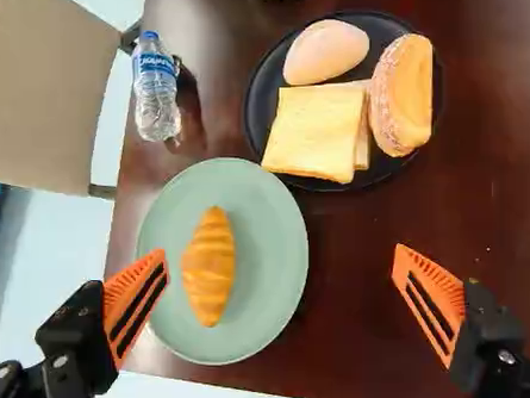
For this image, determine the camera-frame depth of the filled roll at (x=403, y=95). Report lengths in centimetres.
Measured from the camera, the filled roll at (x=403, y=95) is 29.4 cm away.
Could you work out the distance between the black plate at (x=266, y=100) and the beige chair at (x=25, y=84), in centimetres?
A string stretched from the black plate at (x=266, y=100) to the beige chair at (x=25, y=84) would measure 62.2 cm.
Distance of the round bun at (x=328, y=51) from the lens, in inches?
The distance between the lens and the round bun at (x=328, y=51) is 13.6 in.
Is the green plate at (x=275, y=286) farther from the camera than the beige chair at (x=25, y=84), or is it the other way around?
Comparing the green plate at (x=275, y=286) with the beige chair at (x=25, y=84), the object at greater depth is the beige chair.
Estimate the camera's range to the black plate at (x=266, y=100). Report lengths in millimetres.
In this image, the depth of the black plate at (x=266, y=100) is roughly 409 mm.
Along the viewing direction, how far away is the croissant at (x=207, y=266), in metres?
Measured from the camera, the croissant at (x=207, y=266) is 0.341 m away.
